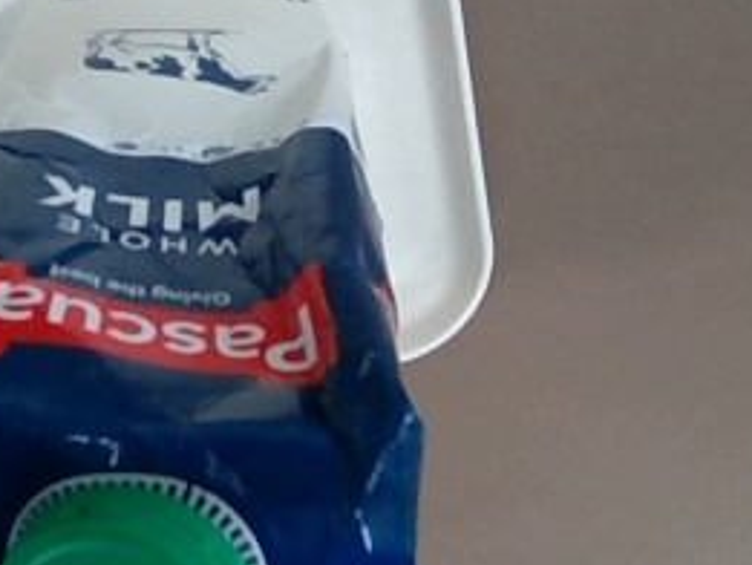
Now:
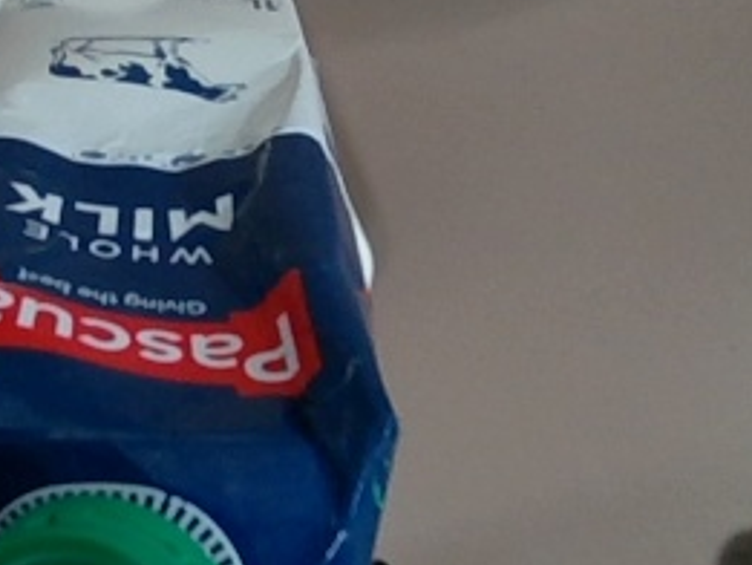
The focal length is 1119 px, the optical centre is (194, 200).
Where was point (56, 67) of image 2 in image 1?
moved
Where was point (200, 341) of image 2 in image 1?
moved
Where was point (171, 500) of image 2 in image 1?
moved
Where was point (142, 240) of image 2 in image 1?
moved
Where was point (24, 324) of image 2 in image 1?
moved
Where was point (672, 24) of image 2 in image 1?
out of view
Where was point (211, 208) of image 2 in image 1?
moved
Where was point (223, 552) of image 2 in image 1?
moved
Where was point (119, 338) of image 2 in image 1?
moved
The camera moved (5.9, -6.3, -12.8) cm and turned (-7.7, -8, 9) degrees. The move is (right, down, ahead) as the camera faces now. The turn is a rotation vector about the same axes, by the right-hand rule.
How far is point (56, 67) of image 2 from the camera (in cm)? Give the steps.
Same point in image 1: it moved, so can't triangulate
Depth ~ 22.0 cm
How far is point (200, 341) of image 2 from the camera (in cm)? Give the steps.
Same point in image 1: it moved, so can't triangulate
Depth ~ 13.8 cm
